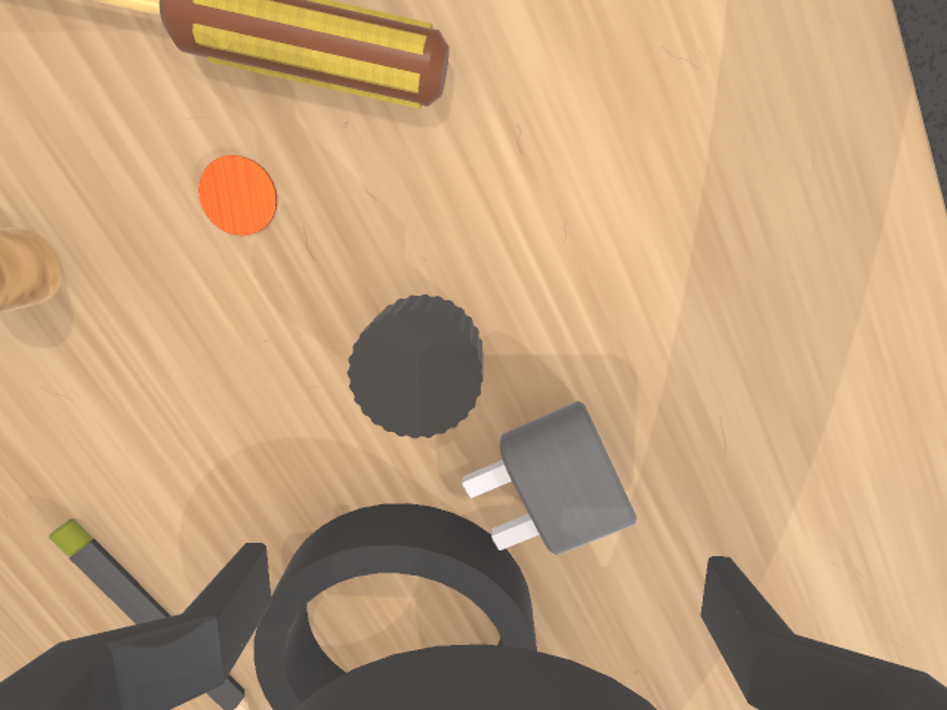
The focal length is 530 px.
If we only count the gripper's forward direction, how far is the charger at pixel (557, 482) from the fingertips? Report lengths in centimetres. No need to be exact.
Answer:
Along the tool axis, the charger at pixel (557, 482) sits beyond the tool tip by 4 cm.
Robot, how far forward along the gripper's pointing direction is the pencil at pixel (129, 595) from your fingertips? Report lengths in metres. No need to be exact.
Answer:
Measured along the approach axis, the fingertips are short of the pencil at pixel (129, 595) by 0.05 m.
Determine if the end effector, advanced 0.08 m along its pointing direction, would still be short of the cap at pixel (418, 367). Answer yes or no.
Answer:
No.
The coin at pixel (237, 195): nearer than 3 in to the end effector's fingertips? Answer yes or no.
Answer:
No.
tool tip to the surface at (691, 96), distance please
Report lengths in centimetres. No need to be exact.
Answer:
The Euclidean distance from the gripper fingertips to the surface at (691, 96) is 14 cm.
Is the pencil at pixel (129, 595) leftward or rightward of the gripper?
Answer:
The side of the gripper that the pencil at pixel (129, 595) is on is the left.
